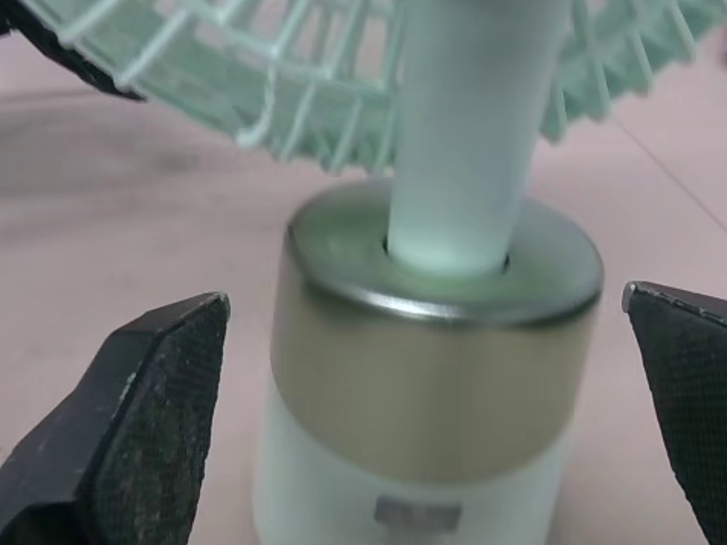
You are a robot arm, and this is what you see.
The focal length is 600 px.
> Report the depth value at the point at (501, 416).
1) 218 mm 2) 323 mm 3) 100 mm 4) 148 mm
3
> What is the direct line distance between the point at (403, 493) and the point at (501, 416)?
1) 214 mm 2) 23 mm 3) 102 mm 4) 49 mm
2
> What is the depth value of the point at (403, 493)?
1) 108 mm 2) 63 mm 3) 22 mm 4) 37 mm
1
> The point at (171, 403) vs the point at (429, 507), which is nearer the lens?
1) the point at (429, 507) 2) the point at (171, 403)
2
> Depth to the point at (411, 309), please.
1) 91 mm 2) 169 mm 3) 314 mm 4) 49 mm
1
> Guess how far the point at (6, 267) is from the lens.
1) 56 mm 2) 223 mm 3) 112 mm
2
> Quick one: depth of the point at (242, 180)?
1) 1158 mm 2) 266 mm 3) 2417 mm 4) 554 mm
2
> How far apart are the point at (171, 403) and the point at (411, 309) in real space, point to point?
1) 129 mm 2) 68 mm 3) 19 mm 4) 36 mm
4
